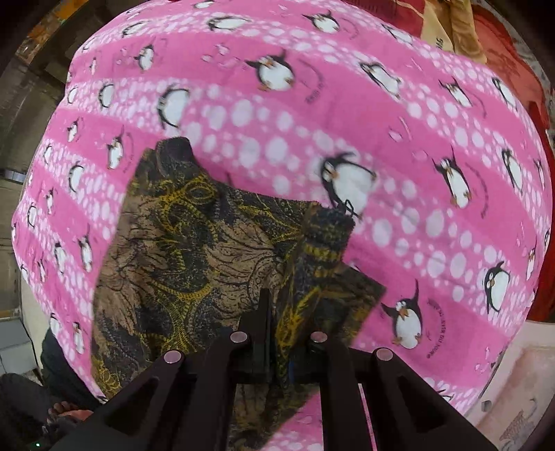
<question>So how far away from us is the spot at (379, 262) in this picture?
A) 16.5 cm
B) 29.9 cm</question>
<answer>A)</answer>
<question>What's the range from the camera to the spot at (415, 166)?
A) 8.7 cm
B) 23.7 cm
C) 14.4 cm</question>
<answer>C)</answer>
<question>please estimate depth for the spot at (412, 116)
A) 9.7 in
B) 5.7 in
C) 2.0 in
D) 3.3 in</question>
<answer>B)</answer>
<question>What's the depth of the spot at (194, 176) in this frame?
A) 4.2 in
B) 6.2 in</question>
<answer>B)</answer>
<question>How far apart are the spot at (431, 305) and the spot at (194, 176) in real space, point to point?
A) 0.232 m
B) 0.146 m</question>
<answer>A)</answer>
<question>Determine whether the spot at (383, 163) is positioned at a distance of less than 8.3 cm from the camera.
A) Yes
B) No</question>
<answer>B)</answer>
